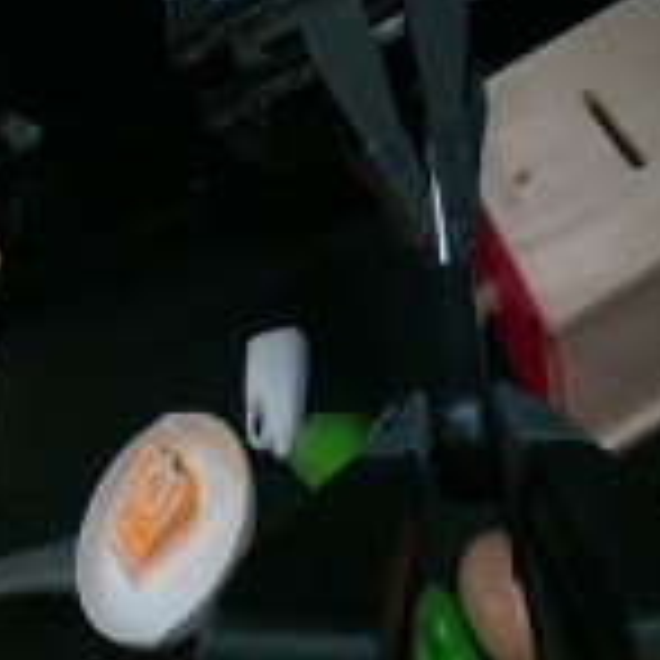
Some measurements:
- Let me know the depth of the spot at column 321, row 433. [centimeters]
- 42.1 cm
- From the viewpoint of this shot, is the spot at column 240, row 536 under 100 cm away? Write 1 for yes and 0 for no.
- 1
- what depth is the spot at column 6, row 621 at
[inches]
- 19.6 in
